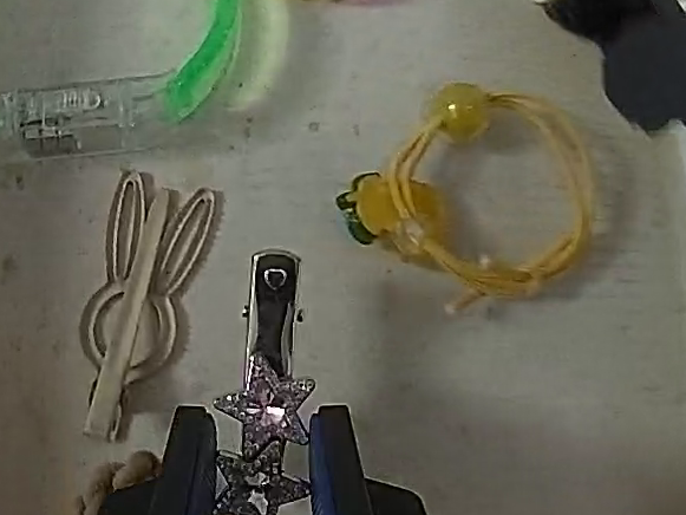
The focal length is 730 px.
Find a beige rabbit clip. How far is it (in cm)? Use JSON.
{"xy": [154, 247], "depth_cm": 14.9}
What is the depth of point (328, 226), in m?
0.157
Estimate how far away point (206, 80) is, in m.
0.152
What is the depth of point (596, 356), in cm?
15.8
